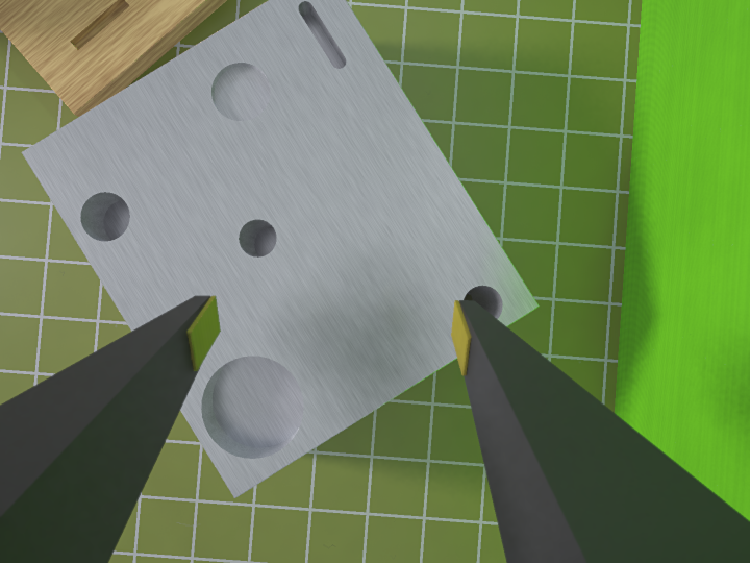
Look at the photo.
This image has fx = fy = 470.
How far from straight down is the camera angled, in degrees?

1

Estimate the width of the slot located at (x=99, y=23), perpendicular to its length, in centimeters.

0.8

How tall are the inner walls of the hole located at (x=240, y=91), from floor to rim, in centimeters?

0.4

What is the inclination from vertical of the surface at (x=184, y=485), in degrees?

90

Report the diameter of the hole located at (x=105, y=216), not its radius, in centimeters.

2.5

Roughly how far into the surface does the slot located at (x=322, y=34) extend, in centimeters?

1.1

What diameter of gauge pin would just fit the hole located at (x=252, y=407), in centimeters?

5.1

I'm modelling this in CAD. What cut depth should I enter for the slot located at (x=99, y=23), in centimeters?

0.5

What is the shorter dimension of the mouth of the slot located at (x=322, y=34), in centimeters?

0.7

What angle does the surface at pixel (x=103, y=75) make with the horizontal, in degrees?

0

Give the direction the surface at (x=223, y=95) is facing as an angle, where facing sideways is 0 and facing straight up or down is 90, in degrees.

90

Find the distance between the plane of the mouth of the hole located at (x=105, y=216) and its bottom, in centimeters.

2.0

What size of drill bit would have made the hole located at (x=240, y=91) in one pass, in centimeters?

3.0

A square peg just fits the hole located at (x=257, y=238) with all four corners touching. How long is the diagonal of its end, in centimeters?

1.9

